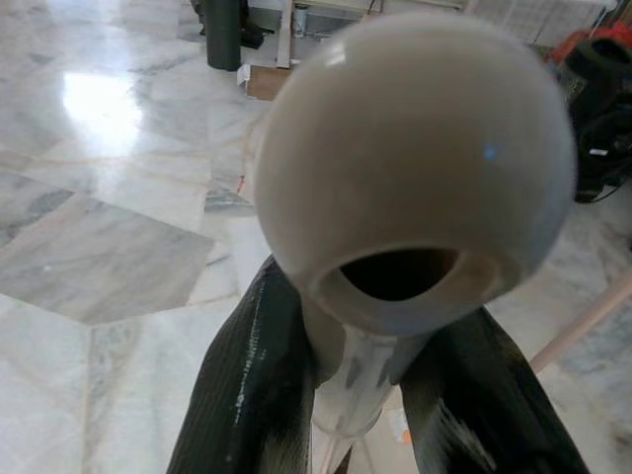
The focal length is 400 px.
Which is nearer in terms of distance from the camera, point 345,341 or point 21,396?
point 345,341

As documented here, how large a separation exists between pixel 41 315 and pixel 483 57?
3.254 feet

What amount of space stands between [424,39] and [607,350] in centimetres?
116.7

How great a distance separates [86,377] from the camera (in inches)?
30.00

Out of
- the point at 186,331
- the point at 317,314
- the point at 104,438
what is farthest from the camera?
the point at 186,331

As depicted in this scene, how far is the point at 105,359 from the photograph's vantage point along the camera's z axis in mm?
787

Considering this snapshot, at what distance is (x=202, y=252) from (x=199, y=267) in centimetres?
4.3

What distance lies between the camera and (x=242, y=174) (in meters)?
1.155

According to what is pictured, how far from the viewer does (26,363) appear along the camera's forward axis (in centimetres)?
76.3

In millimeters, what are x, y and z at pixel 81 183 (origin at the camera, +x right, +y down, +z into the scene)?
(-625, -147, 1049)

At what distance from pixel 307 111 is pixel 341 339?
3.4 cm

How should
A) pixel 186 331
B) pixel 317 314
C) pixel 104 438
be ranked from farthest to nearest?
1. pixel 186 331
2. pixel 104 438
3. pixel 317 314

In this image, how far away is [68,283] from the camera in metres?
0.872

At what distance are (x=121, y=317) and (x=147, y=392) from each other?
0.575 ft

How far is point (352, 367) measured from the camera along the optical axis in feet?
0.223

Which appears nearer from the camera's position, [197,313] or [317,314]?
[317,314]

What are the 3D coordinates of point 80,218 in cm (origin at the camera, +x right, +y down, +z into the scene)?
(-58.4, -4.9, 97.7)

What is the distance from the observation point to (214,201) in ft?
3.526

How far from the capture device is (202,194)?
1.087m

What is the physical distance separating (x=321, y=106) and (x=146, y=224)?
3.404ft

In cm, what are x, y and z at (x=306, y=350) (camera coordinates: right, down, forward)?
(-0.2, 1.8, 6.4)

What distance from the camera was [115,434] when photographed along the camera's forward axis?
2.327 ft

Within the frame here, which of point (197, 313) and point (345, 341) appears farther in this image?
point (197, 313)
